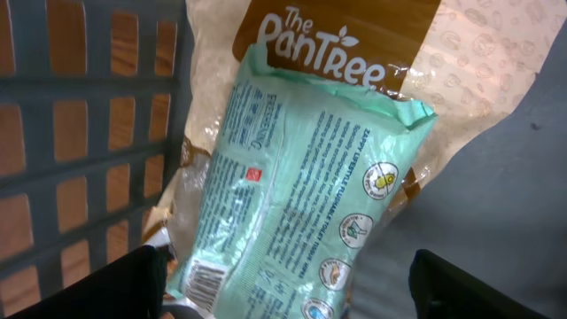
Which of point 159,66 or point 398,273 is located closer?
point 159,66

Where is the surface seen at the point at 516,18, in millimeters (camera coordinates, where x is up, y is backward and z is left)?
(51, -102, -83)

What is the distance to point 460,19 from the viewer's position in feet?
0.336

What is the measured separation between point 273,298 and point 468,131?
0.343 feet

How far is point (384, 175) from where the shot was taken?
0.095m

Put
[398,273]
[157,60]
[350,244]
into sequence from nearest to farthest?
[350,244], [157,60], [398,273]

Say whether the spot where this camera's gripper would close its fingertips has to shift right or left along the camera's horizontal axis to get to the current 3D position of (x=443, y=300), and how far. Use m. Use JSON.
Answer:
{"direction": "right", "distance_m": 0.043}

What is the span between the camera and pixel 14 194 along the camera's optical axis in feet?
0.347

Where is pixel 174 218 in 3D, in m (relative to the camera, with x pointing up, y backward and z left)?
(-0.035, -0.172, 0.066)

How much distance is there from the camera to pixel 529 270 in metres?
0.140

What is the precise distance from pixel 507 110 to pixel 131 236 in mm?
197

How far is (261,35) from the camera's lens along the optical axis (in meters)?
0.117

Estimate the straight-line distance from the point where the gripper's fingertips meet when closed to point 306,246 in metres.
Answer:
0.015

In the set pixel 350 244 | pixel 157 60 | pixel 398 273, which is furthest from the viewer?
pixel 398 273

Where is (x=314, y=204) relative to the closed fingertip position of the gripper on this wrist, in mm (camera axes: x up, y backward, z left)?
(18, -8, -11)

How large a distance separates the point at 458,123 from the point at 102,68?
5.72 inches

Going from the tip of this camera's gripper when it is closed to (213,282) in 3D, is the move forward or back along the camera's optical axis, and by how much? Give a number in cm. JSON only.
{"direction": "forward", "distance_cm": 2.8}

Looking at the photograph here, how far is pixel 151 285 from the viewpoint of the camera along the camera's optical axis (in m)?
0.091

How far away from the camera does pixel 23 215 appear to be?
111 millimetres

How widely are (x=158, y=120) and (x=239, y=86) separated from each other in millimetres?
69

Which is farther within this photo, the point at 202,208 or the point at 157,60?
the point at 157,60

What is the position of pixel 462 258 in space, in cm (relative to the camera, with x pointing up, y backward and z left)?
(-5.1, -15.0, -9.3)

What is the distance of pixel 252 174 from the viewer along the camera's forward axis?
0.108 metres

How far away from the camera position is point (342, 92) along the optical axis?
0.095 m

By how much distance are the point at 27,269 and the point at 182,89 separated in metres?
0.106

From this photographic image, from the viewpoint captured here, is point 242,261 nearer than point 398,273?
Yes

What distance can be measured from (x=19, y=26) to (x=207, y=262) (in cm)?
10.4
